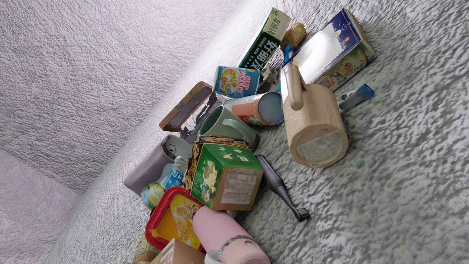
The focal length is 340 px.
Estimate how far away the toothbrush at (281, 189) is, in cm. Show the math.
Edges: (255, 155), (306, 219)
Physical size across the line of sight ~ 12.9 cm
Size in the image = sqrt((306 - 255)**2 + (219 - 155)**2) = 82 px
Distance from the camera = focal length * physical size / size in the image = 340 * 12.9 / 82 = 53.5 cm
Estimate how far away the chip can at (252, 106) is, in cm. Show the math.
Edges: (223, 105), (280, 95)
Physical size across the line of sight ~ 13.2 cm
Size in the image = sqrt((280 - 223)**2 + (105 - 95)**2) = 58 px
Distance from the camera = focal length * physical size / size in the image = 340 * 13.2 / 58 = 77.4 cm
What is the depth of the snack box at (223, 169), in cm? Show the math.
Edges: (185, 173), (263, 173)
Physical size across the line of sight ~ 13.6 cm
Size in the image = 263 - 185 = 78 px
Distance from the camera = focal length * physical size / size in the image = 340 * 13.6 / 78 = 59.3 cm
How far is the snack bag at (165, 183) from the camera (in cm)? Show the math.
Edges: (142, 200), (186, 165)
Physical size across the line of sight ~ 13.4 cm
Size in the image = sqrt((186 - 142)**2 + (200 - 165)**2) = 56 px
Distance from the camera = focal length * physical size / size in the image = 340 * 13.4 / 56 = 81.4 cm
